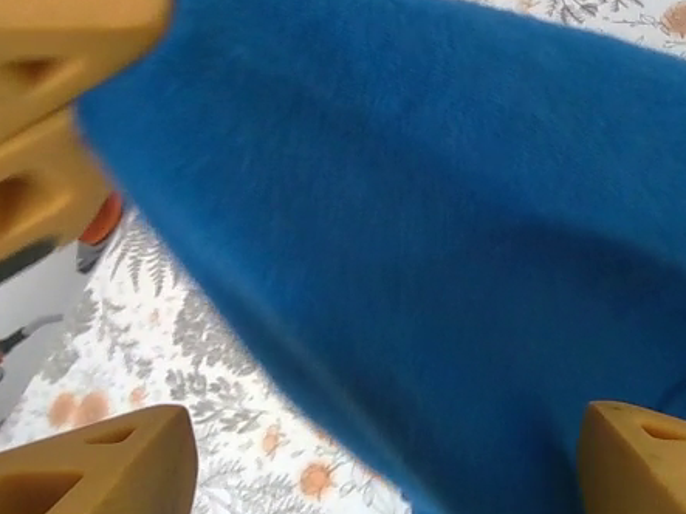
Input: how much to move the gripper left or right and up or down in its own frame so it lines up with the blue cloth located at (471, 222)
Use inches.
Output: 0.5 in to the right / 1.3 in up
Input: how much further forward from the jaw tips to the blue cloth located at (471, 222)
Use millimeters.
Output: 7 mm
